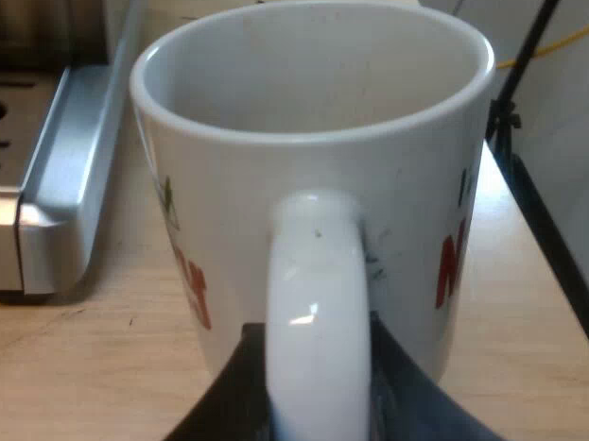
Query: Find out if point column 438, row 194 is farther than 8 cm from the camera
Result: Yes.
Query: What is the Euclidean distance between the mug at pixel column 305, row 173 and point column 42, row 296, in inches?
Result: 9.0 in.
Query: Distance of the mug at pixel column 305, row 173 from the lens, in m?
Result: 0.106 m.
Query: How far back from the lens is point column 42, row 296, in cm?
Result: 29.0 cm.
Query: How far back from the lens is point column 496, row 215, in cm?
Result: 37.8 cm.
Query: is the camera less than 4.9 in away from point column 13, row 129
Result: No.
